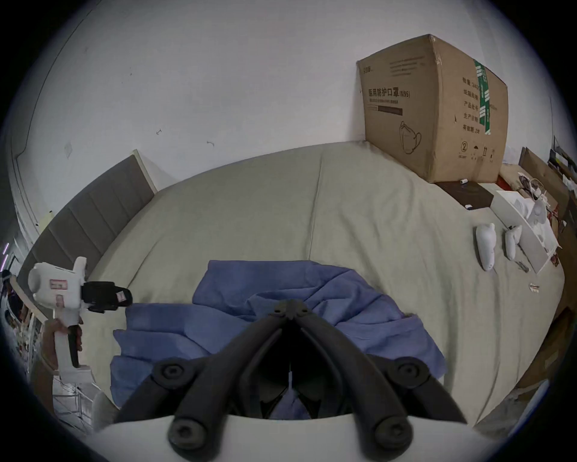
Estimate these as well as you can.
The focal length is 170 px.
* **the surface at [328, 291] to the surface at [370, 334] straight line:** 3 inches
* **more remote of the surface at [328, 291] and the surface at [181, 204]:** The surface at [181, 204]
* **Euclidean distance the surface at [256, 120] to the surface at [367, 279]:** 37 inches
